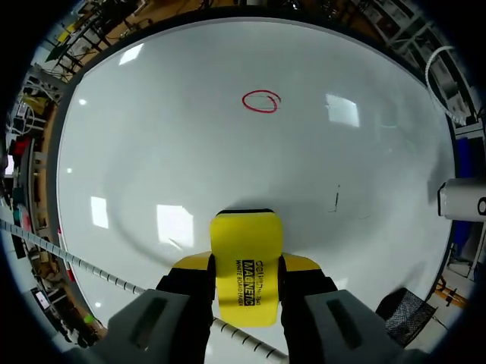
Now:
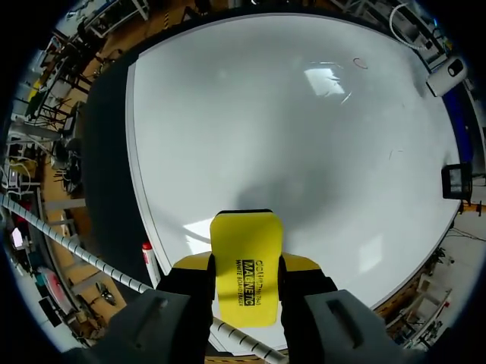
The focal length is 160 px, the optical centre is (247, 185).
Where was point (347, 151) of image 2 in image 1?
[140, 243]
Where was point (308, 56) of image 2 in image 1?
[157, 101]
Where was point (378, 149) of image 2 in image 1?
hidden
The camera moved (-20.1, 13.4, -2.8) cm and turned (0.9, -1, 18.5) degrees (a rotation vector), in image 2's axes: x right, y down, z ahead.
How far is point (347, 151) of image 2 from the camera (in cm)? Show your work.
Same point in image 1: (140, 243)
Lens distortion: too large to triangulate
Depth by eye ≈ 16.0 cm
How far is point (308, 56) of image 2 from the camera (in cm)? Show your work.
Same point in image 1: (157, 101)
Lens distortion: too large to triangulate
Depth by eye ≈ 16.1 cm
